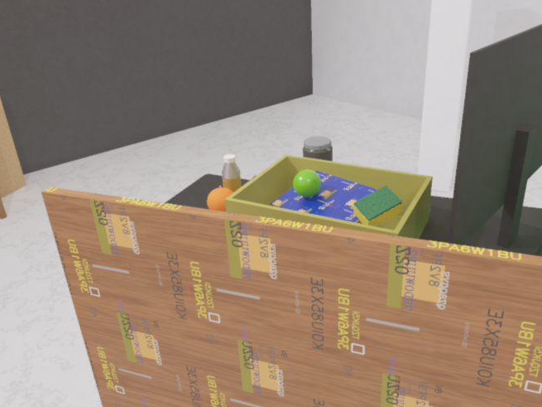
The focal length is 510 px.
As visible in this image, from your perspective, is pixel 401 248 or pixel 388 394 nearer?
pixel 401 248

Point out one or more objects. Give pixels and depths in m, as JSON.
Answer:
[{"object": "monitor", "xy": [506, 135], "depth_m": 0.964}, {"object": "bottle", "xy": [231, 173], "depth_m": 1.344}, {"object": "sponge", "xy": [377, 206], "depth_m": 1.070}, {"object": "ball", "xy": [307, 183], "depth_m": 1.181}]

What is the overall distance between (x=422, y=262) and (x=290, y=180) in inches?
31.75

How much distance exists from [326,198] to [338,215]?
0.081 metres

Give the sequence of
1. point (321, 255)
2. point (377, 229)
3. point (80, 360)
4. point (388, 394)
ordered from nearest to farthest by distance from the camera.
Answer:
point (321, 255)
point (388, 394)
point (377, 229)
point (80, 360)

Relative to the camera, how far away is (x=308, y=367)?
76.5 centimetres

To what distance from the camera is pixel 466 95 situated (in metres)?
0.774

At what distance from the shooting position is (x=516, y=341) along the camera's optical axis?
2.005 ft

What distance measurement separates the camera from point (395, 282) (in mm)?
641

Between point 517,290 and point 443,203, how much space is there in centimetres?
77.8

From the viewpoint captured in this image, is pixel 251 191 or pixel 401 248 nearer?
pixel 401 248

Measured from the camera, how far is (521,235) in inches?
45.15

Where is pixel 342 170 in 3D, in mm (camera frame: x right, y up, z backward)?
(185, 86, -1305)

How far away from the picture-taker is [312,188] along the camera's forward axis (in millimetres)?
1185

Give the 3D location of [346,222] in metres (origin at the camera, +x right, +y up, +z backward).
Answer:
(0.154, -0.039, -1.024)

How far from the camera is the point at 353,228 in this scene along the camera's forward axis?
3.332ft

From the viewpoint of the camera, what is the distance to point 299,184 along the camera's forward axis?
118.7 cm

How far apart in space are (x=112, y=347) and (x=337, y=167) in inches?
27.29
